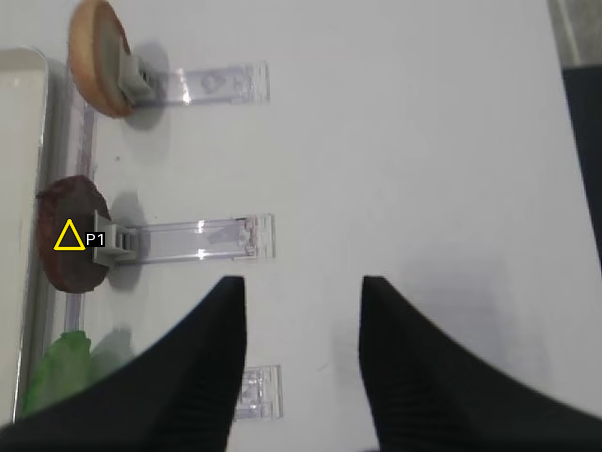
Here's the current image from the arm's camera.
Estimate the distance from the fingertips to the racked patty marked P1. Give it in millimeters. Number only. 264
